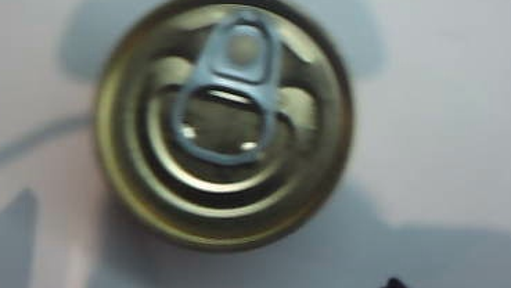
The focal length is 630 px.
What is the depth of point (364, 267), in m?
0.15
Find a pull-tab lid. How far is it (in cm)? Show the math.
Location: (225, 121)
Edge pixels: (97, 119), (352, 119)
Apparent span = 352 - 97 = 255 px
Real span ≈ 5.3 cm
Distance = focal length × real span / apparent span = 630 × 5.3 / 255 = 13.1 cm
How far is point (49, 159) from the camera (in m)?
0.17
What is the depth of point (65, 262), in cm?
16.2
